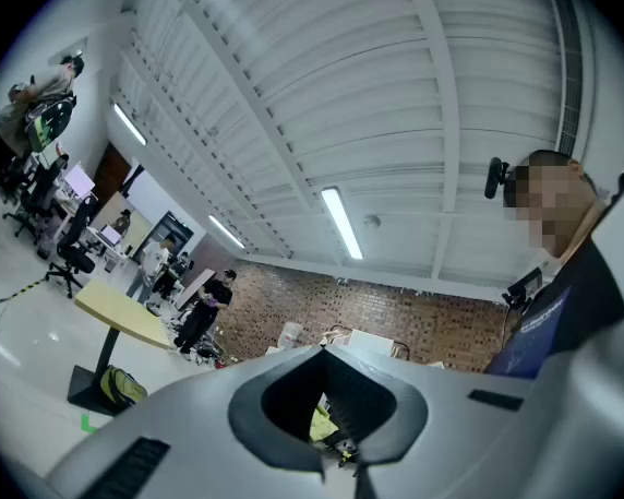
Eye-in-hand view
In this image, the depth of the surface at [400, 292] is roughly 2.35 m.
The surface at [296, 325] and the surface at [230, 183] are 2.80 m apart.
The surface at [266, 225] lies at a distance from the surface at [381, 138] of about 2.81 m.
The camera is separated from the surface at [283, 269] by 3.95 m.
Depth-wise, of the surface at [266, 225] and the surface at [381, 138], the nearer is the surface at [381, 138].
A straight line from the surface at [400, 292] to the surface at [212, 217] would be 4.11 m long.
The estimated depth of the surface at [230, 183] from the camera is 2.82 m.
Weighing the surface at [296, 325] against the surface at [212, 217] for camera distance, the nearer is the surface at [296, 325].
